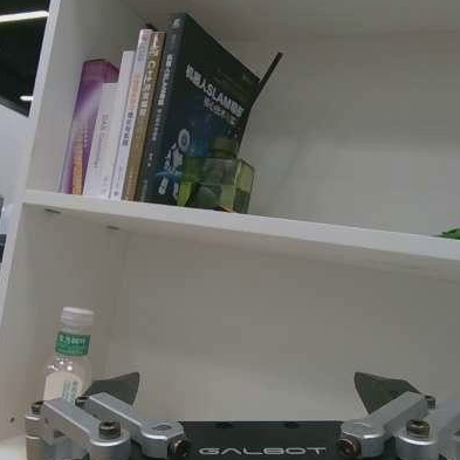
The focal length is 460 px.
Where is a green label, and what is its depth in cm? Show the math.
Position in the image: (70, 344)
Edge pixels: (57, 342), (88, 346)
Size in pixels = √((88 − 57)² + (346 − 342)²) = 31 px
Actual size ≈ 3.8 cm
Distance from the camera = focal length × actual size / size in pixels = 460 × 3.8 / 31 = 56.4 cm
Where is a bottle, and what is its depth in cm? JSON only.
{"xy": [67, 369], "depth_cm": 57.1}
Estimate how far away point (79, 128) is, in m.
0.651
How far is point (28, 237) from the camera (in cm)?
62.1
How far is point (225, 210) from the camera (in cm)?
60.4
